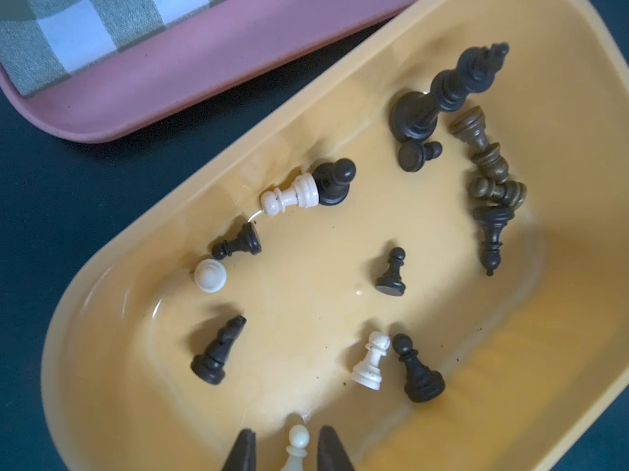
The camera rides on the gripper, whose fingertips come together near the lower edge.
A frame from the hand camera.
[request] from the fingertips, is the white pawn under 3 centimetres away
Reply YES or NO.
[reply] NO
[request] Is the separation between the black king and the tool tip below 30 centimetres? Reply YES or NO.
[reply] YES
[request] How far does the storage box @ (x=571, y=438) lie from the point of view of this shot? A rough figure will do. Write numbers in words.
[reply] Twelve centimetres
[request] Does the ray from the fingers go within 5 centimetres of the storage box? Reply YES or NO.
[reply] NO
